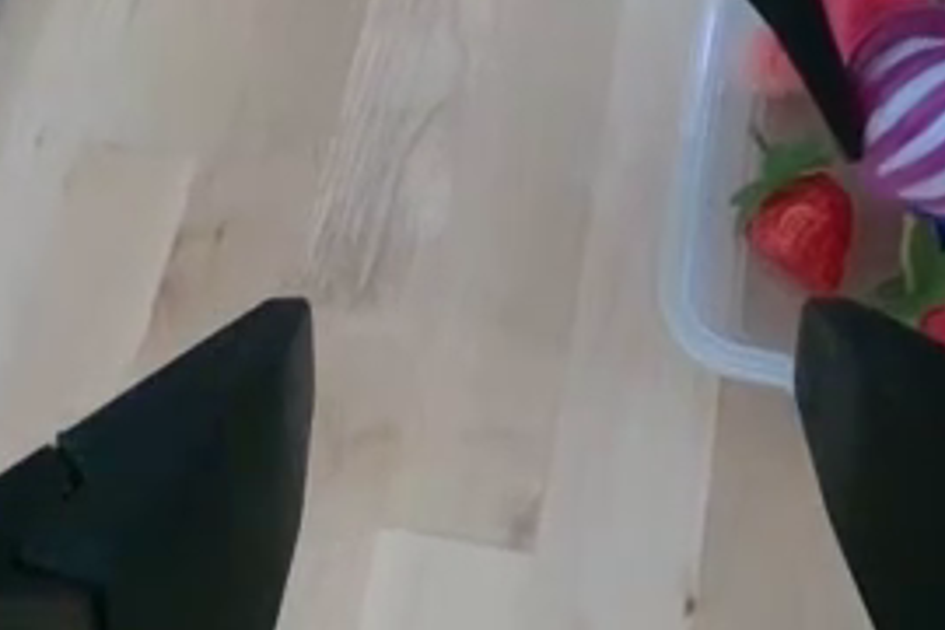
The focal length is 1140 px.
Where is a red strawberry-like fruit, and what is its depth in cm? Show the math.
Location: (796, 215)
Endpoints: (781, 270), (810, 140)
Span in pixels = sqrt((810 - 781)^2 + (270 - 140)^2) = 133 px
Physical span: about 4.0 cm
Depth = focal length * physical span / span in pixels = 1140 * 4.0 / 133 = 34.3 cm
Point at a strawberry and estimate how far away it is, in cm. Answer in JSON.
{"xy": [929, 295], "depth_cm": 31.1}
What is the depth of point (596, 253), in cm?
36.5
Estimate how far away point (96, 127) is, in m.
0.422
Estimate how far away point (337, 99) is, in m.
0.409
